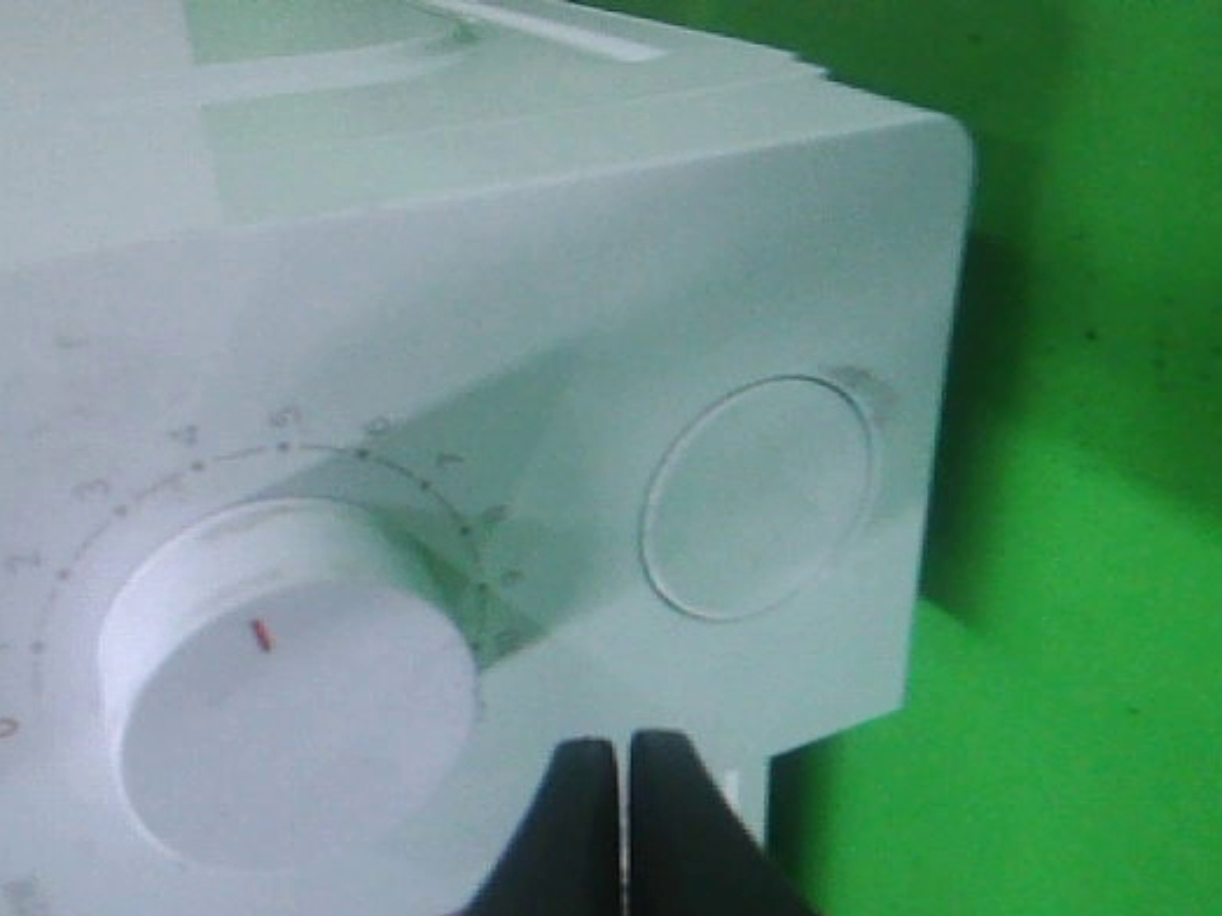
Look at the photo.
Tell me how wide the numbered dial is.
Close to 3cm.

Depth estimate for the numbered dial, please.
About 11cm from the camera.

